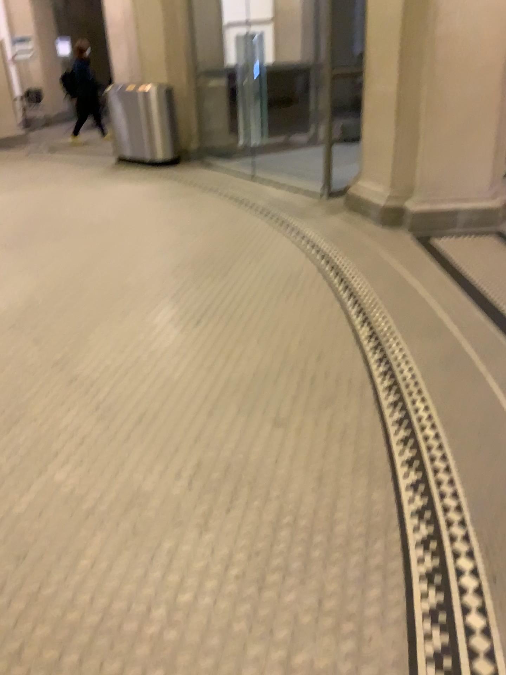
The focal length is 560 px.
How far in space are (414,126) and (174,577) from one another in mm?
3792

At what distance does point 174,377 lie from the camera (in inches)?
101

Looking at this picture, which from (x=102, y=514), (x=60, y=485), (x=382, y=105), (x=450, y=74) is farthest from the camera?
(x=382, y=105)

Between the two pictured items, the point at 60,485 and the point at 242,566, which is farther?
the point at 60,485

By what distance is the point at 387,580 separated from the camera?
1558mm

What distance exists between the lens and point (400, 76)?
13.9 feet

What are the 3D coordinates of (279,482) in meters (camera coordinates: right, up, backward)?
(0.09, -0.52, -1.92)

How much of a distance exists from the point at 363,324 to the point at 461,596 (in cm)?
167

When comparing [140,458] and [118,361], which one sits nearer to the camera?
[140,458]

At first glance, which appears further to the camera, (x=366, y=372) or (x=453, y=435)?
(x=366, y=372)

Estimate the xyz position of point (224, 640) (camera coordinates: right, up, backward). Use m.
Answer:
(-0.07, -0.78, -1.41)

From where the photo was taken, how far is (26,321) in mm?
3199

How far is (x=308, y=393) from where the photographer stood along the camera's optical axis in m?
2.42

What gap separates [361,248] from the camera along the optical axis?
13.5 ft

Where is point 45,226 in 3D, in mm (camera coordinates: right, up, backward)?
(-1848, 922, -4988)

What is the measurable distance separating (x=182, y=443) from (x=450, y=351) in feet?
4.52

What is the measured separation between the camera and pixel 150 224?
4.92m

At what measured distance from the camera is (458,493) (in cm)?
184

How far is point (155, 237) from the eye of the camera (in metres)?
4.56

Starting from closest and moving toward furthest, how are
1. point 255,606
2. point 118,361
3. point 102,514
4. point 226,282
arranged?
point 255,606, point 102,514, point 118,361, point 226,282

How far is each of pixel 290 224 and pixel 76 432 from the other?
297cm

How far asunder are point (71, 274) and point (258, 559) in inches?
109

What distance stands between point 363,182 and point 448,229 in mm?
965
